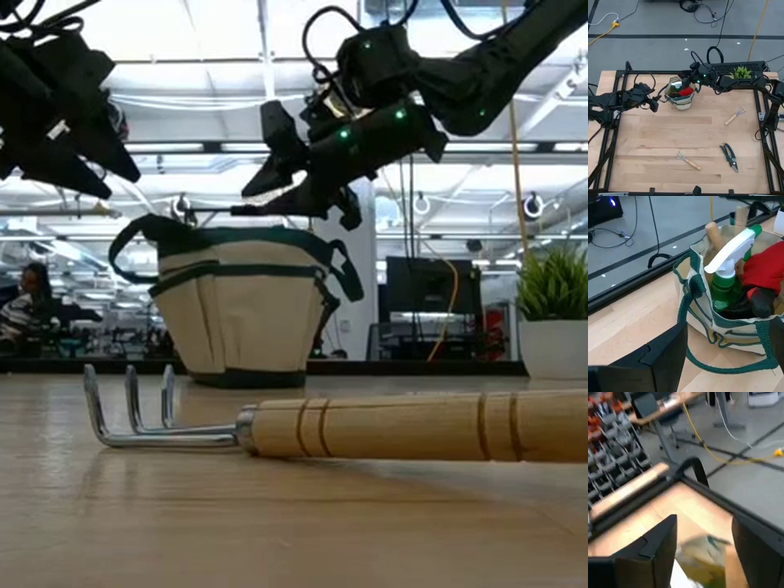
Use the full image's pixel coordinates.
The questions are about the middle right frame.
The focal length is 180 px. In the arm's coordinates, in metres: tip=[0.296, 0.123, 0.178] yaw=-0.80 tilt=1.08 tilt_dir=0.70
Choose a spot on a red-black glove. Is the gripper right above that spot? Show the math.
Red-black glove: pixel (769, 272)
Going straight down, the gripper lands at: (714, 363)
Gap right in the image: about 0.073 m
Gap up in the image: about 0.118 m
Image right, in the arm's axes = (cos(yaw), sin(yaw)) = (cos(-0.80), sin(-0.80)) = (0.697, -0.717)
Image up, in the arm's axes = (-sin(yaw), cos(yaw)) = (0.717, 0.697)
Move = gap right * image right + gap up * image up = 0.073 * (0.697, -0.717) + 0.118 * (0.717, 0.697) = (0.135, 0.030) m
Target = tip + move = (0.296, 0.123) + (0.135, 0.030) = (0.431, 0.153) m
Distance to move = sqrt(0.135^2 + 0.030^2) = 0.138 m
Lined up (within 0.02 m)? 0.138 >= 0.02, so no
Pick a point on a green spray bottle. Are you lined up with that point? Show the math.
Green spray bottle: pixel (727, 261)
Going straight down, the gripper lands at: (714, 363)
Gap right in the image: about 0.015 m
Gap up in the image: about 0.120 m
Image right, in the arm's axes = (cos(yaw), sin(yaw)) = (cos(-0.80), sin(-0.80)) = (0.697, -0.717)
Image up, in the arm's axes = (-sin(yaw), cos(yaw)) = (0.717, 0.697)
Move = gap right * image right + gap up * image up = 0.015 * (0.697, -0.717) + 0.120 * (0.717, 0.697) = (0.096, 0.073) m
Target = tip + move = (0.296, 0.123) + (0.096, 0.073) = (0.392, 0.196) m
Distance to move = sqrt(0.096^2 + 0.073^2) = 0.121 m
Lined up (within 0.02 m)? 0.121 >= 0.02, so no
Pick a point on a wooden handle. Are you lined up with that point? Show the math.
Wooden handle: pixel (714, 233)
Going straight down, the gripper lands at: (714, 363)
Gap right in the image: about -0.002 m
Gap up in the image: about 0.167 m
Image right, in the arm's axes = (cos(yaw), sin(yaw)) = (cos(-0.80), sin(-0.80)) = (0.697, -0.717)
Image up, in the arm's axes = (-sin(yaw), cos(yaw)) = (0.717, 0.697)
Move = gap right * image right + gap up * image up = -0.002 * (0.697, -0.717) + 0.167 * (0.717, 0.697) = (0.118, 0.118) m
Target = tip + move = (0.296, 0.123) + (0.118, 0.118) = (0.414, 0.241) m
Distance to move = sqrt(0.118^2 + 0.118^2) = 0.167 m
Lined up (within 0.02 m)? 0.167 >= 0.02, so no
